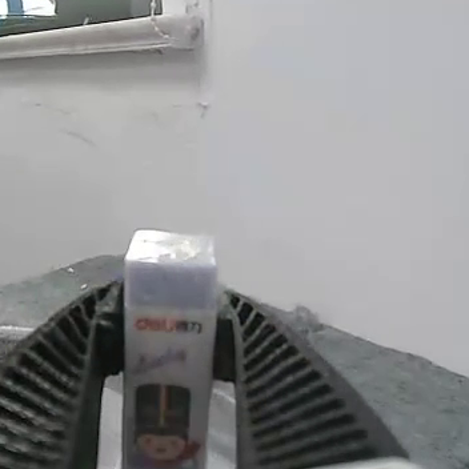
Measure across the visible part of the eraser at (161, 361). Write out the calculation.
Physical size ≈ 1.7 cm
Opposite edges: (124, 361), (212, 363)
Apparent size = √((212 − 124)² + (363 − 361)²) = 88 px
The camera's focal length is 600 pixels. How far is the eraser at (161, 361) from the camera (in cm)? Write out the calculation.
Depth = focal length × physical size / apparent size = 600 × 1.7 / 88 = 11.6 cm
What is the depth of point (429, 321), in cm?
47.8
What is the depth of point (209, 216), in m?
0.65
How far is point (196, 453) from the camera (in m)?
0.12
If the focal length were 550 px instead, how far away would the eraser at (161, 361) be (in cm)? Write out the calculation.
Depth = focal length × physical size / apparent size = 550 × 1.7 / 88 = 10.6 cm
